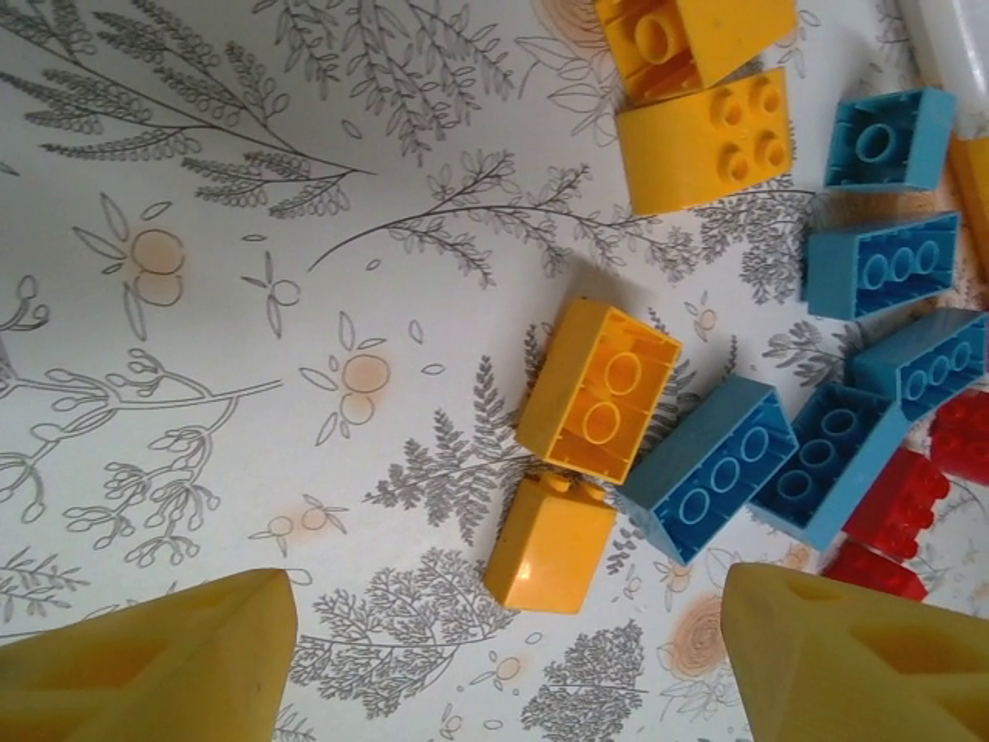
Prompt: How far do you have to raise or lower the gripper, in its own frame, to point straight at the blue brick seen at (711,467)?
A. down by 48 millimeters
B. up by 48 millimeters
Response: A. down by 48 millimeters

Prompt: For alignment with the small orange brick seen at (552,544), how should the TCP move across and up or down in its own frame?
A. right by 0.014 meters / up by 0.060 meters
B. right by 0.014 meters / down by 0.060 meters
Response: B. right by 0.014 meters / down by 0.060 meters

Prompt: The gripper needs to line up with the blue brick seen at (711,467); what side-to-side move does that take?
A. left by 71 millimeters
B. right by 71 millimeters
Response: B. right by 71 millimeters

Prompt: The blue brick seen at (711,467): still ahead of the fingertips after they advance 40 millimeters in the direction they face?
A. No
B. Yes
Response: B. Yes

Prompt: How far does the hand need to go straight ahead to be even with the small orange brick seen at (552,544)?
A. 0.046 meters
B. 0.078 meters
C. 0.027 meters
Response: B. 0.078 meters

